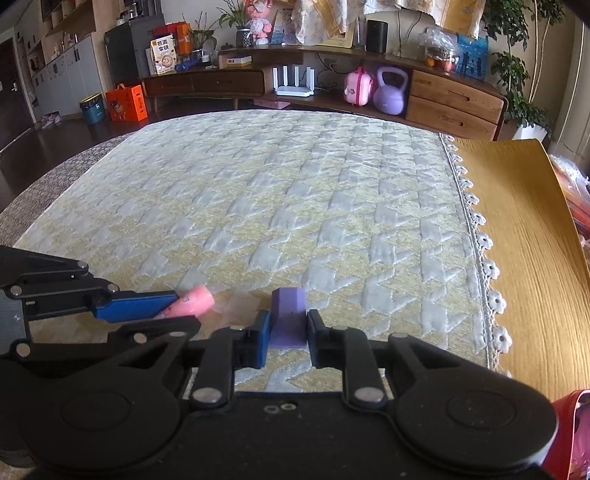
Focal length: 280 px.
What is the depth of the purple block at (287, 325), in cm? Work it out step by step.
Real span ≈ 3.4 cm
Edge pixels: (287, 287), (287, 348)
Span in the image = 348 - 287 = 61 px
Distance = focal length * real span / span in the image = 280 * 3.4 / 61 = 15.6 cm
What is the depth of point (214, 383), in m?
0.061
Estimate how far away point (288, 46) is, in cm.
132.3
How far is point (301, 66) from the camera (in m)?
1.418
